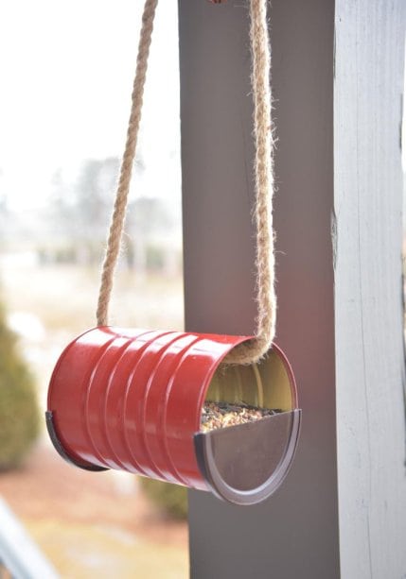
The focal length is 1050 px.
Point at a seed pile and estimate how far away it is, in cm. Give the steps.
Location: (231, 415)
Edges: (202, 417), (280, 411)
Size in pixels = √((280 − 202)² + (417 − 411)²) = 78 px
Physical size ≈ 6.0 cm
Depth = focal length × physical size ÷ size in pixels = 1050 × 6.0 ÷ 78 = 80.8 cm
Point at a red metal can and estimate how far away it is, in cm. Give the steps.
Location: (151, 399)
Edges: (47, 414), (291, 376)
Size in pixels = √((291 − 47)² + (414 − 376)²) = 247 px
Physical size ≈ 18.4 cm
Depth = focal length × physical size ÷ size in pixels = 1050 × 18.4 ÷ 247 = 78.2 cm
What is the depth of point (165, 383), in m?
0.74
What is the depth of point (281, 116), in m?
0.85
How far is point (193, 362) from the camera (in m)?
0.74
